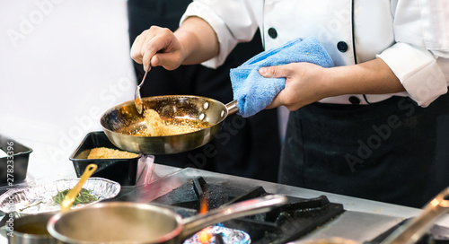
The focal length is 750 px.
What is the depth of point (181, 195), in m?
1.308
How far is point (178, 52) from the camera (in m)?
1.525
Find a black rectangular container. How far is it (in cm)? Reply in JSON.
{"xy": [105, 165], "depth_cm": 139.1}
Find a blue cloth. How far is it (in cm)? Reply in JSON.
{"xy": [270, 87], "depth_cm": 137.4}
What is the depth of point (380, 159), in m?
1.546
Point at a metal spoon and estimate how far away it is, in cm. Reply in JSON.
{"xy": [137, 93], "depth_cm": 136.6}
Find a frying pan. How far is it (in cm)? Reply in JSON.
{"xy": [166, 109], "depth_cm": 139.9}
